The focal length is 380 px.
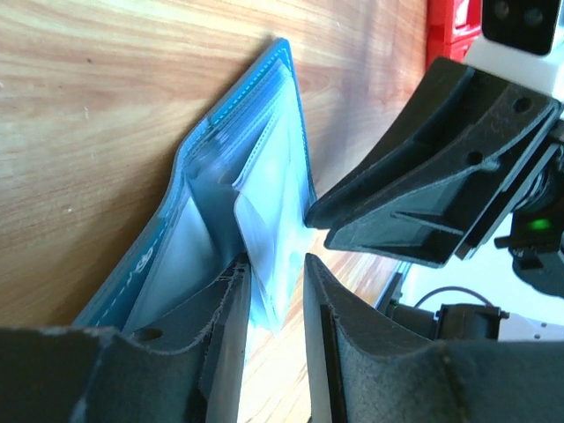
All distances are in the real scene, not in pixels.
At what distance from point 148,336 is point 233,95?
0.301 ft

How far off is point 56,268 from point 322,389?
6.9 cm

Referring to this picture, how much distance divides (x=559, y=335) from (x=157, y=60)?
0.52 m

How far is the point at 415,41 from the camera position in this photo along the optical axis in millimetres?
422

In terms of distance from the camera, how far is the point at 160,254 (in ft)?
0.37

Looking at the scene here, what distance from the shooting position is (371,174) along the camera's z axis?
0.649 feet

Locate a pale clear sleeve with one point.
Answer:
(269,221)

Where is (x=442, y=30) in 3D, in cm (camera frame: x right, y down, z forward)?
(19.1, -21.6, 45.4)

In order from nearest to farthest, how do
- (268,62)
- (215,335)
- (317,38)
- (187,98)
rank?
1. (215,335)
2. (187,98)
3. (268,62)
4. (317,38)

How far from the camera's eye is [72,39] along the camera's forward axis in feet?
0.28

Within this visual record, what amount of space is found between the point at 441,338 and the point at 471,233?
12.23 inches

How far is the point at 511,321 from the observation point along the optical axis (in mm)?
436

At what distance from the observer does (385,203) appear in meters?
0.18

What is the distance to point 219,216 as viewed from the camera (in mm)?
128

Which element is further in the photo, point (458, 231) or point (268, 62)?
point (458, 231)

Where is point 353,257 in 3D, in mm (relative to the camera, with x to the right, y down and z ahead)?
(65, 42, 349)

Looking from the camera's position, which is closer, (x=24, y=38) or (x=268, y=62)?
(x=24, y=38)

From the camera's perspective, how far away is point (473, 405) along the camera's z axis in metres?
0.03
